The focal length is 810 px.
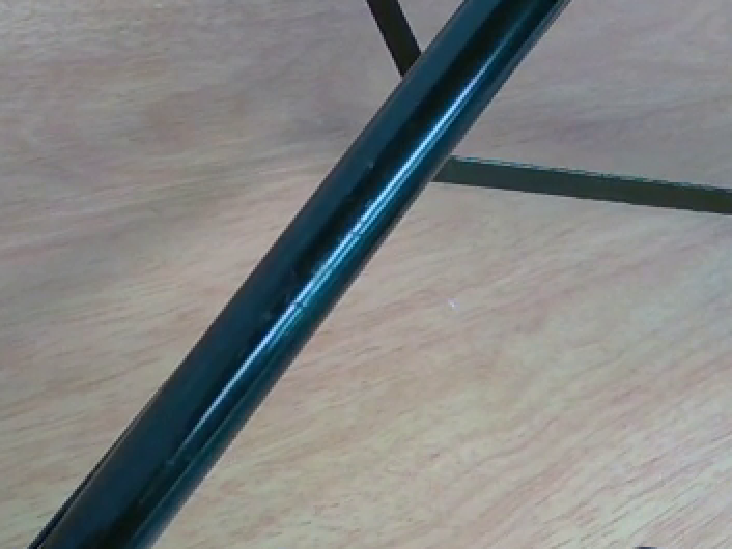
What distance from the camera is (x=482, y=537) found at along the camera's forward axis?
0.762ft

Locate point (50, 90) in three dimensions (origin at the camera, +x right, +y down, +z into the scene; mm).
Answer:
(-97, -57, 245)

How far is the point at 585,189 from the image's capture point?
31.9 centimetres

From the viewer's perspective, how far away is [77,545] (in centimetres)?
10.6

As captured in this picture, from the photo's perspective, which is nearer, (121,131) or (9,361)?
(9,361)

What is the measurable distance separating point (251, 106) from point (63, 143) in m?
0.07

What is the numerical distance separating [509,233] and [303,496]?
0.13m

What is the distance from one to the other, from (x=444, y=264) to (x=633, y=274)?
0.08 meters

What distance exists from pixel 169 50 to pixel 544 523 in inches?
7.60

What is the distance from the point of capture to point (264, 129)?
27.2cm

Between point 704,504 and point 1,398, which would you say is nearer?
point 1,398

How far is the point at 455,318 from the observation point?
0.875 ft

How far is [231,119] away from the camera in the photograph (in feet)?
0.88

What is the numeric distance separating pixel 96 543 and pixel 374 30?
0.827 ft

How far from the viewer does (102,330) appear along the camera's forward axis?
0.706ft

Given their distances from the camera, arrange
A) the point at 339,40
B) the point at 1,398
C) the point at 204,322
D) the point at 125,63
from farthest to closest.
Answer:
the point at 339,40, the point at 125,63, the point at 204,322, the point at 1,398

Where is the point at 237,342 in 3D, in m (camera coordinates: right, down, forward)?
(-0.018, 0.010, 0.113)

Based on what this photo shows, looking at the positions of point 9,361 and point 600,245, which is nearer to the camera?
point 9,361

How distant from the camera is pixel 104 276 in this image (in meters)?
0.22

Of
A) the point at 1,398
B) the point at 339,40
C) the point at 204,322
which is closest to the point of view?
the point at 1,398

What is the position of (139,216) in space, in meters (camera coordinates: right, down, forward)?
(-0.067, -0.017, 0.236)

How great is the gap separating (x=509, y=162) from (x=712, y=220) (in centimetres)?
10.1

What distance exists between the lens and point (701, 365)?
11.91 inches
